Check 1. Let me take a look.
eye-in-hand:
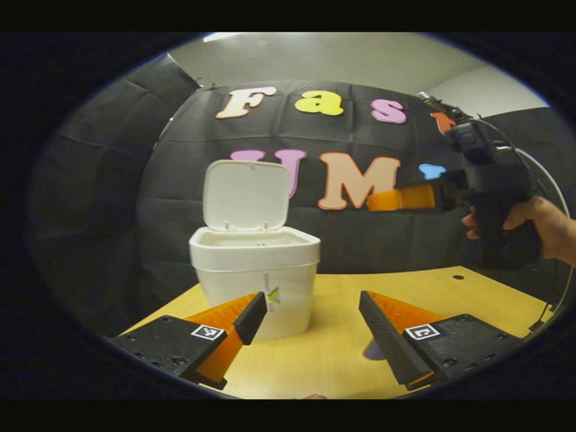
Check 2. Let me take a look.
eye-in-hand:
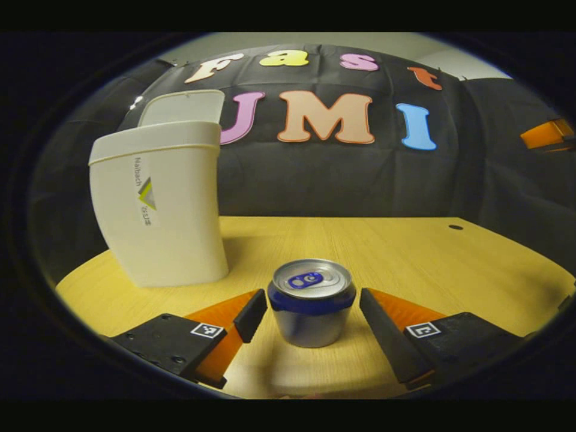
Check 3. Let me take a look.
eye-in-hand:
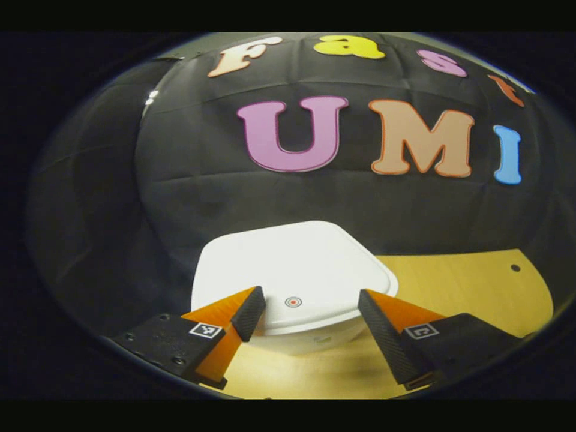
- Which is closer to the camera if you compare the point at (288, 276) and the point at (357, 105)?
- The point at (288, 276), I think.
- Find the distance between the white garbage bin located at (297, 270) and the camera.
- Close to 0.19 m.
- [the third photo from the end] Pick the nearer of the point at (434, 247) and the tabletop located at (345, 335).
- The tabletop located at (345, 335) is nearer the lens.
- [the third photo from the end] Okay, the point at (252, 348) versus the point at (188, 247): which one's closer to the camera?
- The point at (252, 348) is closer to the camera.
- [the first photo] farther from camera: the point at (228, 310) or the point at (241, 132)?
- The point at (241, 132) is more distant.
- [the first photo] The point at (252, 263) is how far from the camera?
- Depth: 0.26 m.
